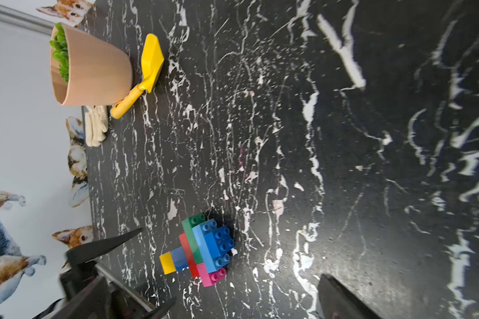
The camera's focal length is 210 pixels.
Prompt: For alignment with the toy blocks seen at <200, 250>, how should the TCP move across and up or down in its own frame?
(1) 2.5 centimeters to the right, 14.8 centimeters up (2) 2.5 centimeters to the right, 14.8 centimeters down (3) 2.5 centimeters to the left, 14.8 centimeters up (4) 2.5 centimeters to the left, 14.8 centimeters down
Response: (4) 2.5 centimeters to the left, 14.8 centimeters down

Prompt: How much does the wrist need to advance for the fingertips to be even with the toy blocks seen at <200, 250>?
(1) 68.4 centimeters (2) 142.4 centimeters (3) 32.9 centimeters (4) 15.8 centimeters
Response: (4) 15.8 centimeters

